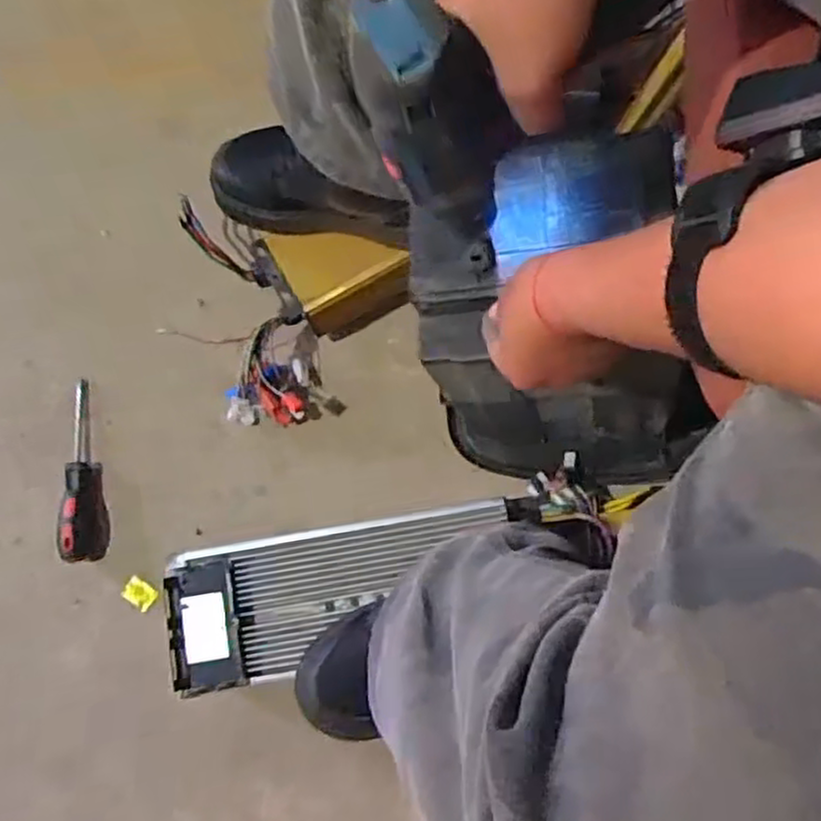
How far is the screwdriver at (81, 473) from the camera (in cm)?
78.6
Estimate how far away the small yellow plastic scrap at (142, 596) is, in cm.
77.5
